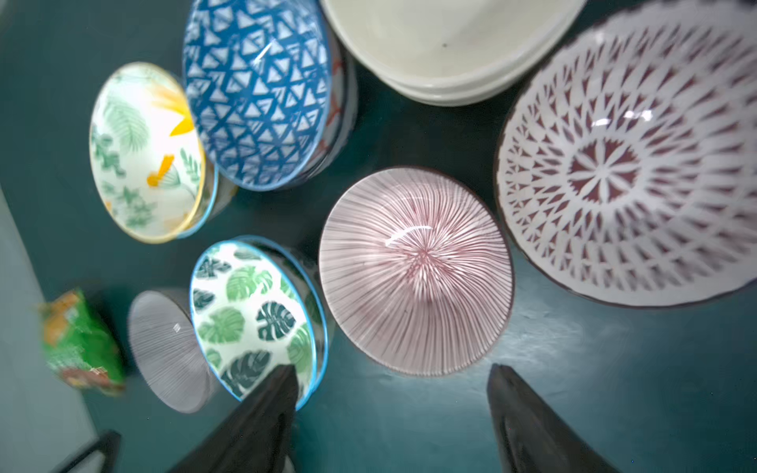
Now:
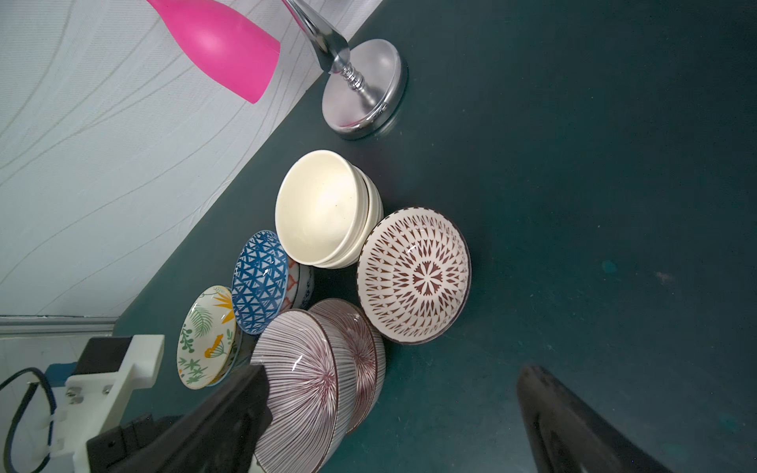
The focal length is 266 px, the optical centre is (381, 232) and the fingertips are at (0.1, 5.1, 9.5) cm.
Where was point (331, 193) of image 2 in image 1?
out of view
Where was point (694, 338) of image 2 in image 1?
out of view
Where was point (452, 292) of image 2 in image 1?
[657, 216]
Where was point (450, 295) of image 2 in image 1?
[650, 219]
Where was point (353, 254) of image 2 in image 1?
[496, 87]
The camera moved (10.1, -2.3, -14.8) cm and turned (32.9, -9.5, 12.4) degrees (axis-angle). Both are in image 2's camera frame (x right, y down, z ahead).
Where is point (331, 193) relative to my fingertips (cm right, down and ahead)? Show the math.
Same point in image 1: out of view, so can't triangulate
Depth ≈ 33.1 cm
Right of the camera ≈ -6.2 cm
Down from the camera ≈ -4.5 cm
From the fingertips = (right, down, depth) − fingertips = (-6.2, -4.5, 33.1) − (0.1, 5.1, 9.5) = (-6.3, -9.6, 23.6) cm
Between the fingers? no
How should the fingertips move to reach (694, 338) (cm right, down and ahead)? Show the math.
Same point in image 1: out of view, so can't triangulate
Depth ≈ 18.3 cm
Right of the camera ≈ 21.7 cm
Down from the camera ≈ 6.9 cm
From the fingertips = (right, down, depth) − fingertips = (21.7, 6.9, 18.3) − (0.1, 5.1, 9.5) = (21.6, 1.8, 8.8) cm
Between the fingers? no
